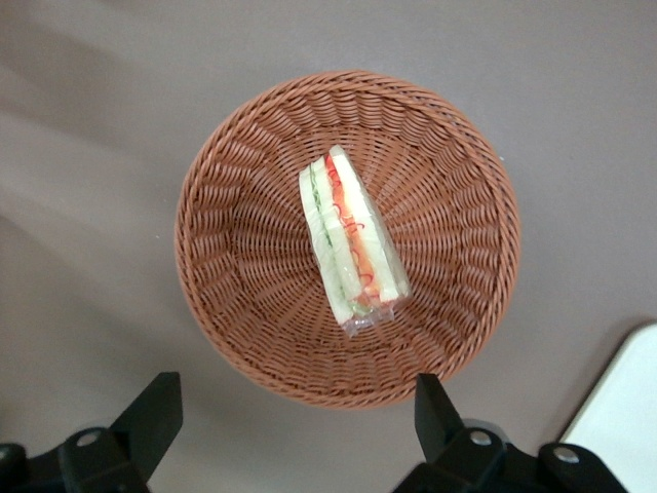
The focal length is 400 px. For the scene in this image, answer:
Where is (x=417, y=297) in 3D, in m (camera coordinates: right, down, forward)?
(0.082, 0.043, 0.379)

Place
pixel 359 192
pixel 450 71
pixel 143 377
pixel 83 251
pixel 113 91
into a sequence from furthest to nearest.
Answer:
pixel 143 377
pixel 83 251
pixel 113 91
pixel 450 71
pixel 359 192

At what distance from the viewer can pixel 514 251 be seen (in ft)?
1.051

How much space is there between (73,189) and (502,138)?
42.0cm

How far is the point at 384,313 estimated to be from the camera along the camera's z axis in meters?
0.268

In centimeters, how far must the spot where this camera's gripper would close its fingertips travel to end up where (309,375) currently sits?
23.0

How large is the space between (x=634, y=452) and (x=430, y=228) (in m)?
0.326

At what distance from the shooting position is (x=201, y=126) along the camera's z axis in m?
0.377

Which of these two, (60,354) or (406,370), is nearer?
(406,370)

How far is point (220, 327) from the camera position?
0.367 m

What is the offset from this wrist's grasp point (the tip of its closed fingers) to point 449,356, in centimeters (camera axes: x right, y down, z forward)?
(11.6, 4.0, 18.8)

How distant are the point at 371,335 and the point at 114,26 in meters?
0.376

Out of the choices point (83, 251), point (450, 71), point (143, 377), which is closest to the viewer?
point (450, 71)

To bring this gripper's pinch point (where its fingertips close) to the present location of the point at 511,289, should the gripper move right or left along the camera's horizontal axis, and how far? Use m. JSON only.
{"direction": "right", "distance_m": 0.161}

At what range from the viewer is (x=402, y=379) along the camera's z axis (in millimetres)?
365

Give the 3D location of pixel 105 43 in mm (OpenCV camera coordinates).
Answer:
(-210, -193, 367)

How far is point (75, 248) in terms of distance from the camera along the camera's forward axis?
1.356 feet

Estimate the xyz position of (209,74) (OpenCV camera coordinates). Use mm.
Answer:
(-112, -164, 366)

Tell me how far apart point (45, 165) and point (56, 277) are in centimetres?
11.7

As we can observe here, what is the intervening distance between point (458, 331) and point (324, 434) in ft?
0.647

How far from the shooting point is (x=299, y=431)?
0.441 meters

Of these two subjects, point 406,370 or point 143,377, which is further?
point 143,377

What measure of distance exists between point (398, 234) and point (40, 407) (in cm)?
45.4

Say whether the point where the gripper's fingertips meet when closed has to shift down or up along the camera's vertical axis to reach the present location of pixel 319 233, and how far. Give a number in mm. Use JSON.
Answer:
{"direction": "up", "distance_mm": 66}

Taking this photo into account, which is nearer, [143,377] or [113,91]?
[113,91]

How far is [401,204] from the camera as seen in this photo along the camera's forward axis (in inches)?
14.13

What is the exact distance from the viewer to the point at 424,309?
0.383m
